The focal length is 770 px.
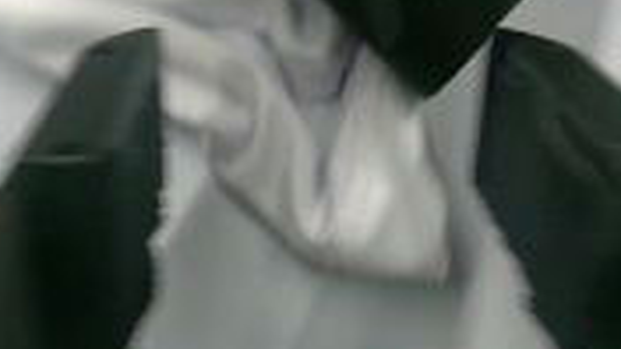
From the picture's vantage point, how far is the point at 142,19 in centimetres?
11.3

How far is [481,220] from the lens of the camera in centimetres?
11.7

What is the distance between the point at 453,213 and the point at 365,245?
0.016 meters

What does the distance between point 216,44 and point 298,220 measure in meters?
0.028

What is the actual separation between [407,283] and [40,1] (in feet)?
0.229

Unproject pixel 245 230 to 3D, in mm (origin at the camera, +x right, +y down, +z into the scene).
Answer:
(-10, 8, 114)

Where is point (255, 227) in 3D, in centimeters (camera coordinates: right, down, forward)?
(-0.8, 0.8, 11.3)

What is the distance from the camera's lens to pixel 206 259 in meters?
0.115

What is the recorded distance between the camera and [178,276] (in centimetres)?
11.3

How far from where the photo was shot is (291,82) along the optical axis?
0.108 meters

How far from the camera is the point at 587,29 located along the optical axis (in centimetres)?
13.4

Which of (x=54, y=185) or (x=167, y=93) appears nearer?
(x=54, y=185)

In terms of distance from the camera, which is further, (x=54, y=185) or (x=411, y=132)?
(x=411, y=132)

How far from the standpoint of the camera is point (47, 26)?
113 millimetres

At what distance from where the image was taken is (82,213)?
7.1 centimetres

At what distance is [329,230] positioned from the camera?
10.6 cm

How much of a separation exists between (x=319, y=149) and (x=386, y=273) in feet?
0.068

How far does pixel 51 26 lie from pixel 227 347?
54 millimetres

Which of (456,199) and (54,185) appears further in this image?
(456,199)

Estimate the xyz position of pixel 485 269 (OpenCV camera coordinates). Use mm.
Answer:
(26, 14, 116)
